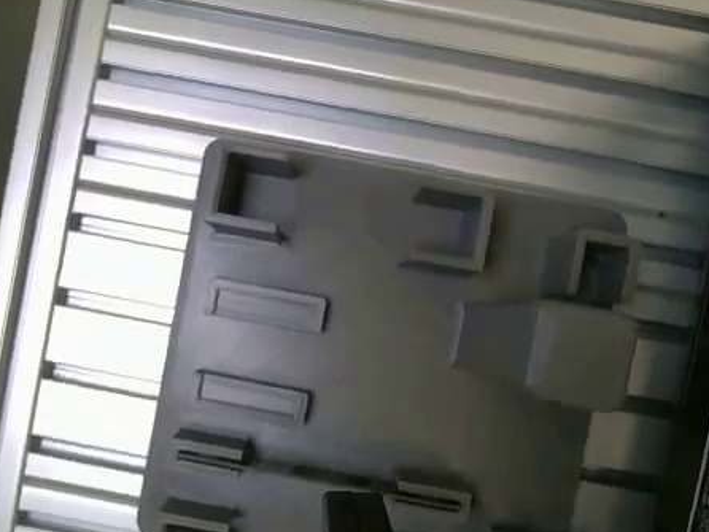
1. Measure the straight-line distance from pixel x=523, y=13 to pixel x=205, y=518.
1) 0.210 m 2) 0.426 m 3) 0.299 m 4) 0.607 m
3)
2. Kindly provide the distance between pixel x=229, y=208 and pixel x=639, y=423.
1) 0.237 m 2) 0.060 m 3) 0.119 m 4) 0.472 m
1)
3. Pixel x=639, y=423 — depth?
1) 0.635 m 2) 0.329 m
2)
